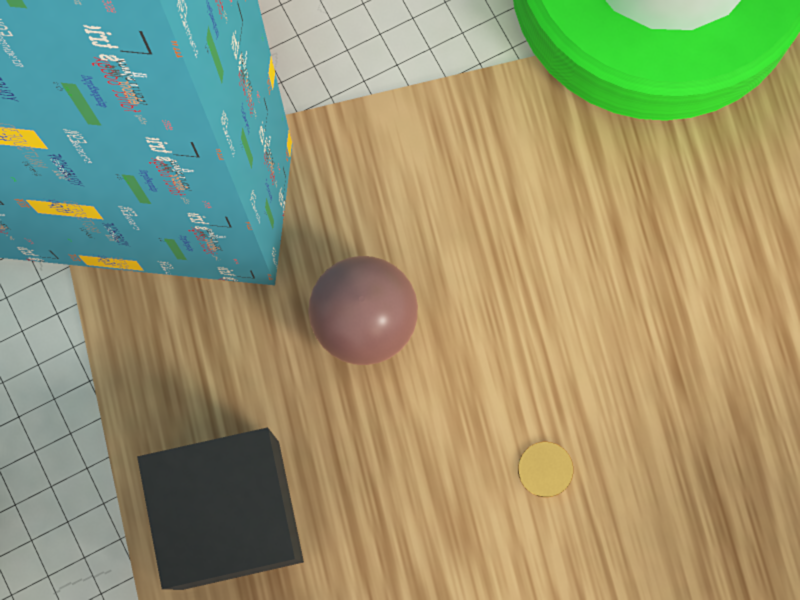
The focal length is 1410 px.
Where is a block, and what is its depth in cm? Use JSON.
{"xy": [219, 510], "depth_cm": 47.4}
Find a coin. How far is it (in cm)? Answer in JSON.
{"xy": [545, 469], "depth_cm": 52.0}
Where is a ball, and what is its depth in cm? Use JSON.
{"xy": [363, 310], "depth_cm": 49.4}
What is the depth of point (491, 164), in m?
0.55
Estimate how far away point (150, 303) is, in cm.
53.5
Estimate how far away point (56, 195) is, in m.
0.44
